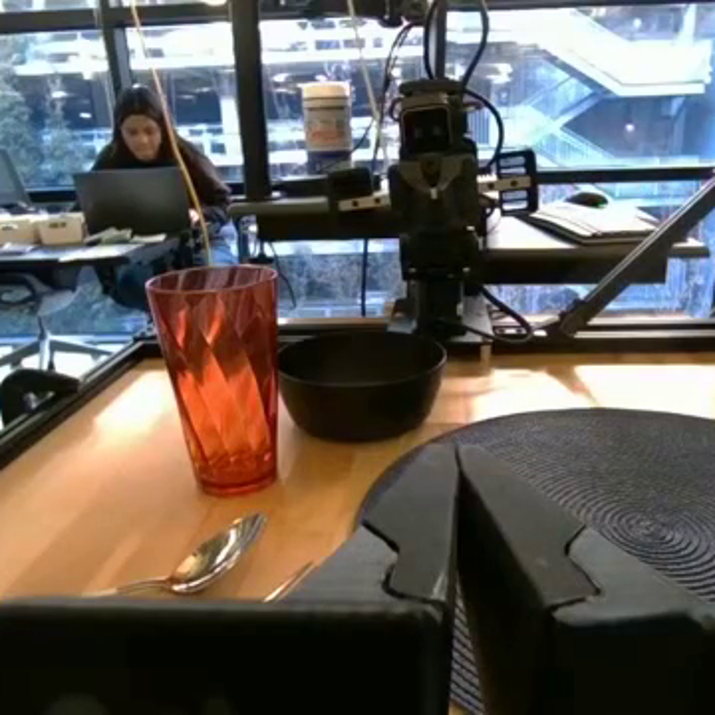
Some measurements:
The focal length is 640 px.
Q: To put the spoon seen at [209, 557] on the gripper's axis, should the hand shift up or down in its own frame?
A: down
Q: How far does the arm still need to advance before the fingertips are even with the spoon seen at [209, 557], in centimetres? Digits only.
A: 22.7
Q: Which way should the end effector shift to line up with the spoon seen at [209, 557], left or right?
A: left
